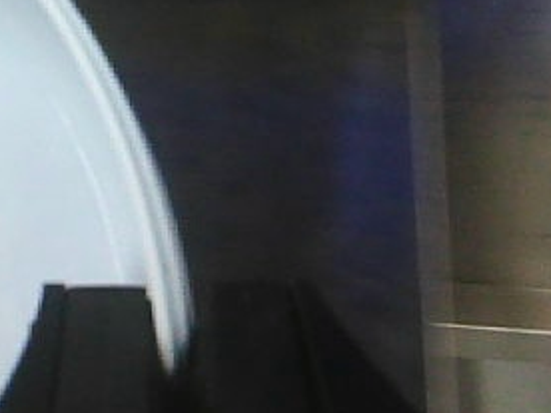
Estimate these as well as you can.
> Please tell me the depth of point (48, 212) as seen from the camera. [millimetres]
172
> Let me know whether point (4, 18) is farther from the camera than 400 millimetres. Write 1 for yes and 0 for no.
0
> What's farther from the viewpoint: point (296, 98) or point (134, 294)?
point (296, 98)
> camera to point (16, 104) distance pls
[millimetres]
176
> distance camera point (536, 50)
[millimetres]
1007
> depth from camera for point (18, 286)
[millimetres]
176
